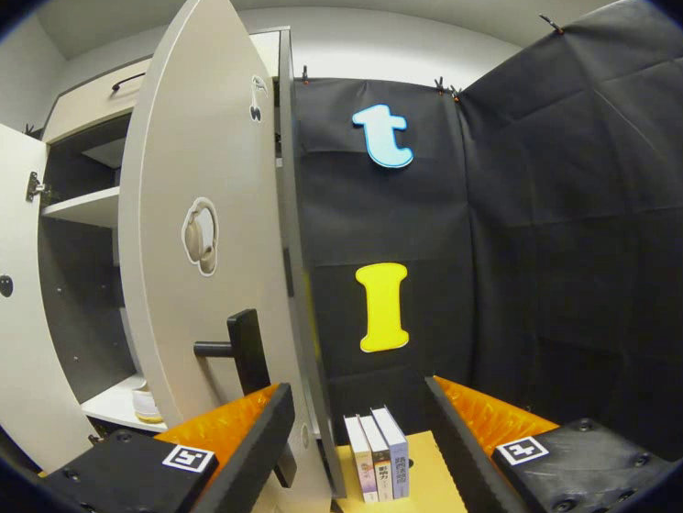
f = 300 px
Would you say the spot at (413, 176) sits under 2 m away from the camera?
yes
Can you tell how far the spot at (156, 429) is from the camera?
around 0.340 m
Give the depth of the spot at (498, 302) relative to the camera.
around 0.882 m
What depth would a depth sensor at the camera report for the spot at (575, 337)?
around 0.581 m
